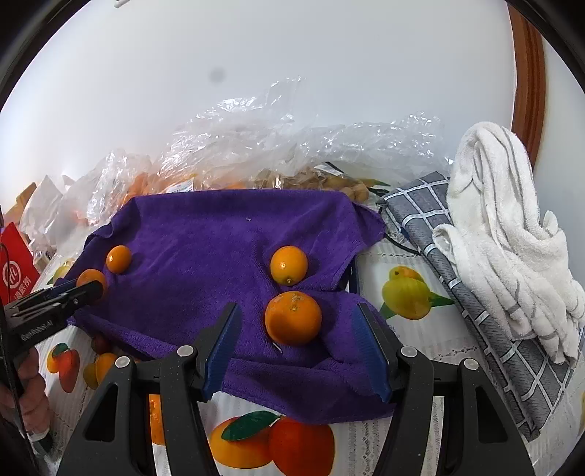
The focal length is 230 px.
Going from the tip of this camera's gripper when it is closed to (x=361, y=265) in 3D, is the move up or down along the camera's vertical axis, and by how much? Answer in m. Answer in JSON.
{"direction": "up", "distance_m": 0.021}

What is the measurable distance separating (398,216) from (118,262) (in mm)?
326

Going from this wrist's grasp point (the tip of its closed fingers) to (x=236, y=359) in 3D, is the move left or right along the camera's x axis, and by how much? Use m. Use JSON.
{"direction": "left", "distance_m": 0.037}

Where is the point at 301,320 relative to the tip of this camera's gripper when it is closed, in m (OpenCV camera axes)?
(0.002, 0.011, 0.015)

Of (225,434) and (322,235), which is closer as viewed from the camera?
(225,434)

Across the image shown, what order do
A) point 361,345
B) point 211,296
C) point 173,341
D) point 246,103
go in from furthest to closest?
point 246,103 → point 211,296 → point 173,341 → point 361,345

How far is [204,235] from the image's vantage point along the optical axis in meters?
0.258

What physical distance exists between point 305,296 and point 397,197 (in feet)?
0.564

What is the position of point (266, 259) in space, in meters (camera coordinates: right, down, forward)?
(-0.030, 0.010, 0.221)

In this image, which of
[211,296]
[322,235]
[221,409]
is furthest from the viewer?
[322,235]

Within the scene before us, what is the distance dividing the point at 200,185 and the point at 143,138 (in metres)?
0.225

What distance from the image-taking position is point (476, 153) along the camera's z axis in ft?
0.628

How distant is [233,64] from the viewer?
0.260 metres

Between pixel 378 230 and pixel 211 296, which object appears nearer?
pixel 211 296

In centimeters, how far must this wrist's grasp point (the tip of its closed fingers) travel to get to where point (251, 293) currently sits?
7.5

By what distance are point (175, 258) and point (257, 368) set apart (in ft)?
0.563

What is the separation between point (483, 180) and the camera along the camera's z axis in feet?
0.534

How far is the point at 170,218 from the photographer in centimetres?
28.4

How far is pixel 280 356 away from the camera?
0.149 m

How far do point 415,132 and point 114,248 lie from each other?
366 millimetres

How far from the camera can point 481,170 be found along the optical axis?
7.51 inches

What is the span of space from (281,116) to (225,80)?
135 mm

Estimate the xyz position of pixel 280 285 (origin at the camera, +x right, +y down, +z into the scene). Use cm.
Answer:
(-1.4, 3.1, 19.4)

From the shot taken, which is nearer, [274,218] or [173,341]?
[173,341]

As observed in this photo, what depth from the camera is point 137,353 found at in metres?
0.131

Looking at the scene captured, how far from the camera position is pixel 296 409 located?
11.3 centimetres

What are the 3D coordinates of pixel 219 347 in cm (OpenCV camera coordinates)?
(-3.0, 3.8, 7.8)
